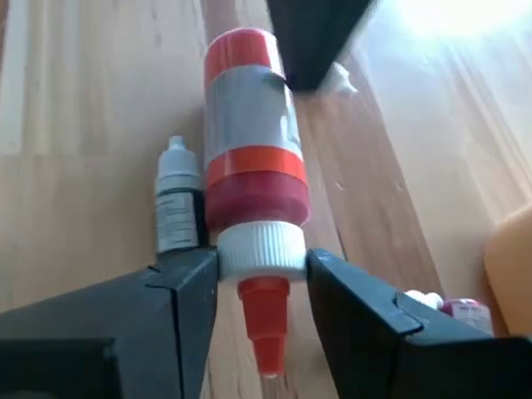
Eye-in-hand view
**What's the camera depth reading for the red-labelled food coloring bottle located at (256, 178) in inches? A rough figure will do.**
4 inches.

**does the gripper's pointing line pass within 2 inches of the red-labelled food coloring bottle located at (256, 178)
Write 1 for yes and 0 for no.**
1

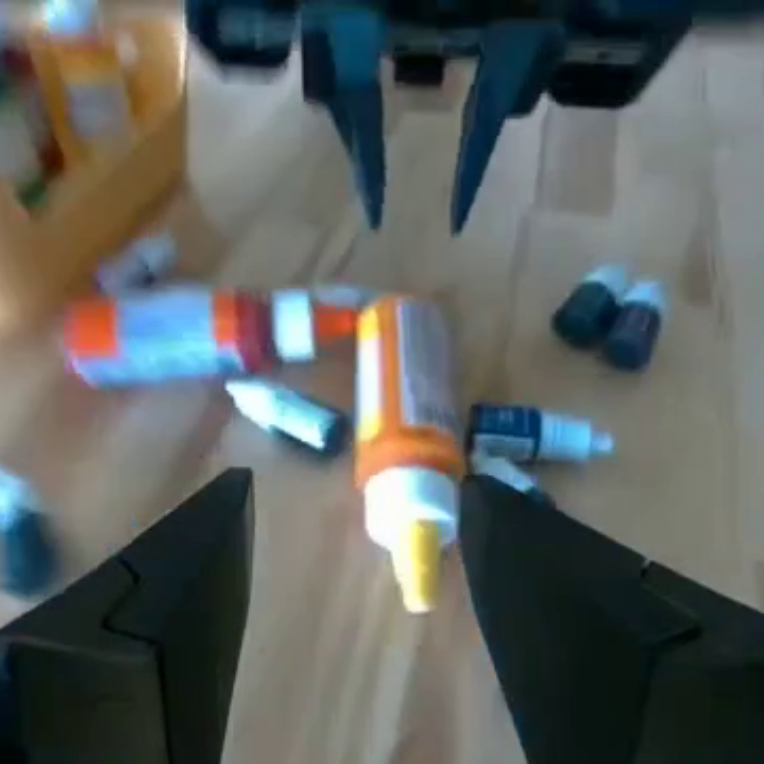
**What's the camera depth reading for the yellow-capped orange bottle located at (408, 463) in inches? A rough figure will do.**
8 inches.

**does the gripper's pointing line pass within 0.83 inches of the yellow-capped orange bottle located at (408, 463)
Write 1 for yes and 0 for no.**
0

